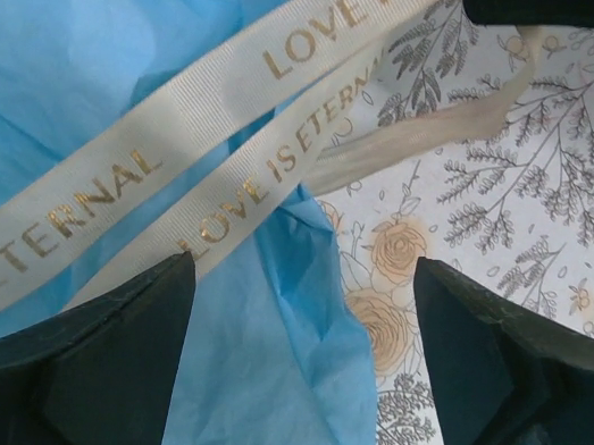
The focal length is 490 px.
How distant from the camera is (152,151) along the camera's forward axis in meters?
0.147

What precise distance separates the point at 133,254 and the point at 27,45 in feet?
0.217

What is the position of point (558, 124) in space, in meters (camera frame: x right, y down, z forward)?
(0.132, -0.050, 0.241)

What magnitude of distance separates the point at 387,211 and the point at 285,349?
0.302ft

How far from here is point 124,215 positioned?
15.0cm

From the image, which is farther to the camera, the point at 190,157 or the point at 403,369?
the point at 403,369

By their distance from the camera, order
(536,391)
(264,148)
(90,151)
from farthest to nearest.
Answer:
(264,148) → (90,151) → (536,391)

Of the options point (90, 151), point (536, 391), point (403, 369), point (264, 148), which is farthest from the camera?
point (403, 369)

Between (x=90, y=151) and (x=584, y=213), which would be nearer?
(x=90, y=151)

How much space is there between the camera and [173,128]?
0.484 ft

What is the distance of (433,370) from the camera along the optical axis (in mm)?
128

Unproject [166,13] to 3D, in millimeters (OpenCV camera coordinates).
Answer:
(-40, -64, 148)

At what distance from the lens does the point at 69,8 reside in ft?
0.453

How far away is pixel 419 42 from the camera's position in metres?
0.235

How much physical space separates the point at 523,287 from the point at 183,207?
173 mm

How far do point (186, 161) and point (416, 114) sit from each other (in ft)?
0.417

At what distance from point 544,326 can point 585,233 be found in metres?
0.180

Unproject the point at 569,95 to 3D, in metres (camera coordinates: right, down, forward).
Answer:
(0.139, -0.065, 0.242)

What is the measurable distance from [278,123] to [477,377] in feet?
0.329

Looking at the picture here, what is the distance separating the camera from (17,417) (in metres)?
0.063

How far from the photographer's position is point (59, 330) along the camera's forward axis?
3.51 inches

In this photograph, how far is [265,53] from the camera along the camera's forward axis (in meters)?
0.148

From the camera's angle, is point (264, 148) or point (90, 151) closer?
point (90, 151)
